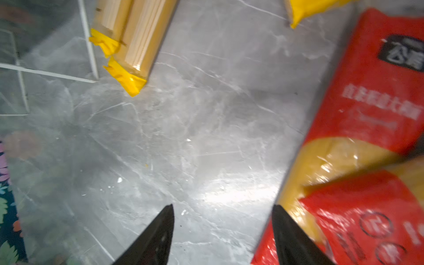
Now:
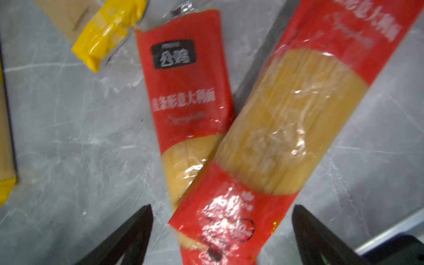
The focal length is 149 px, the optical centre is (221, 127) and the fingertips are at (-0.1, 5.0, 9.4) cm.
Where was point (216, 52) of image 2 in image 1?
out of view
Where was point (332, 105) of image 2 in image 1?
out of view
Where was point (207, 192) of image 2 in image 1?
[374, 201]
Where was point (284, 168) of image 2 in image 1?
out of view
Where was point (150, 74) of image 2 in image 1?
[367, 60]
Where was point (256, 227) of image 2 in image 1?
[403, 260]
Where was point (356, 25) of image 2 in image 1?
out of view
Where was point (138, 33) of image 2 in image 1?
[374, 12]
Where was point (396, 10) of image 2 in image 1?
out of view
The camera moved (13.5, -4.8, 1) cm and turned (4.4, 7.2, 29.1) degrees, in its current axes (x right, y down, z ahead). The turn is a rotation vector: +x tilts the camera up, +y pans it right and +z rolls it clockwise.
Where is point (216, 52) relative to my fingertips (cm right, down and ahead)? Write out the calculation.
Same point in image 1: out of view, so can't triangulate
Estimated depth ≈ 13.5 cm
Right of the camera ≈ -0.5 cm
Down from the camera ≈ -6.5 cm
From the fingertips = (right, down, depth) - fingertips = (-0.5, -6.5, 13.5) - (-0.1, 5.0, 9.4) = (-0.4, -11.5, 4.1) cm
Between the fingers? no
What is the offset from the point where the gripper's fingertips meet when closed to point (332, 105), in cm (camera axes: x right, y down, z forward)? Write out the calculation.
Same point in image 1: out of view, so can't triangulate
Estimated depth ≈ 11.0 cm
Right of the camera = (x - centre x) * depth / focal length = (332 - 221) * 11.0 / 149 = 8.2 cm
Down from the camera = (y - centre y) * depth / focal length = (105 - 127) * 11.0 / 149 = -1.6 cm
From the fingertips = (right, down, depth) - fingertips = (8.2, -1.6, 11.0) - (-0.1, 5.0, 9.4) = (8.3, -6.6, 1.6) cm
Between the fingers? no
